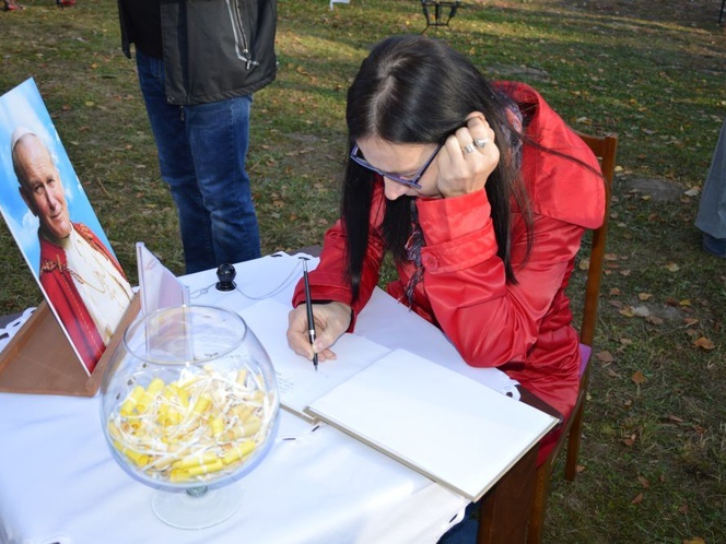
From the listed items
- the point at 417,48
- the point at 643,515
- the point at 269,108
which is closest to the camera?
the point at 417,48

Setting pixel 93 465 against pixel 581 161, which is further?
pixel 581 161

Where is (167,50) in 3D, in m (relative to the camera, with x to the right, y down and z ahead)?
(-0.70, -0.80, 2.62)

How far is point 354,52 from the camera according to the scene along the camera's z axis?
27.3 ft

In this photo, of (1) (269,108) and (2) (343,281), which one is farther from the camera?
(1) (269,108)

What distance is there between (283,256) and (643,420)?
75.1 inches

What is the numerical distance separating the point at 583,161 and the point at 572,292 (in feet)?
7.88

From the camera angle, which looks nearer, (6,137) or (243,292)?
(6,137)

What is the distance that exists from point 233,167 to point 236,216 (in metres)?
0.21

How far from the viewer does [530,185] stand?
1.70 m

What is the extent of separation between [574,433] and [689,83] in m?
6.88

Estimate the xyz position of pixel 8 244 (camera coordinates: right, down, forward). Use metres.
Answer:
(-1.97, -0.16, 4.05)

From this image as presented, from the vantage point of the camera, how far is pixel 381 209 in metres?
1.92

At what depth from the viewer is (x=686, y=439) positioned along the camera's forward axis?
296 cm

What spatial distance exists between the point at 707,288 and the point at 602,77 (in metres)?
4.83

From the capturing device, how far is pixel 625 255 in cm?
440

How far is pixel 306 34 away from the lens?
883 cm

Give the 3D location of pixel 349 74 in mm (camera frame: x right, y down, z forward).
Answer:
(-142, -2050, 7529)

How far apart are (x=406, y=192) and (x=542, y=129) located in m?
0.37

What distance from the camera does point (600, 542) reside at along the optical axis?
2516 millimetres

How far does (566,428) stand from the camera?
209 cm

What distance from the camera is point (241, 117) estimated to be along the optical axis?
2.79m

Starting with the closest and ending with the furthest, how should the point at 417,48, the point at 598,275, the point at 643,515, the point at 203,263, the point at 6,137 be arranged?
the point at 6,137 < the point at 417,48 < the point at 598,275 < the point at 643,515 < the point at 203,263
